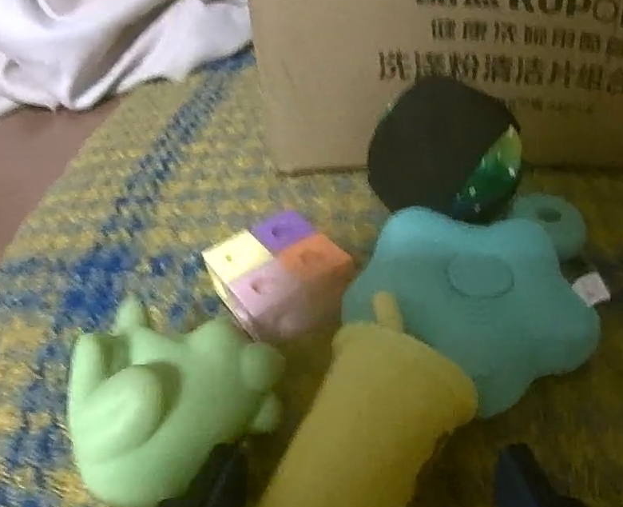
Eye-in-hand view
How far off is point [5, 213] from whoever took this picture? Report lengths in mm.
Maybe 282 mm.
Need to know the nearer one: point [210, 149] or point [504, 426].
Closer: point [504, 426]
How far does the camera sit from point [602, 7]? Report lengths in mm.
The camera is 167 mm from point [602, 7].
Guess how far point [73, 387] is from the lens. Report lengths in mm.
I'd say 102 mm.
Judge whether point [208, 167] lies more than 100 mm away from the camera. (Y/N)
Y
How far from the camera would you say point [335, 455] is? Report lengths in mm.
Roughly 102 mm.
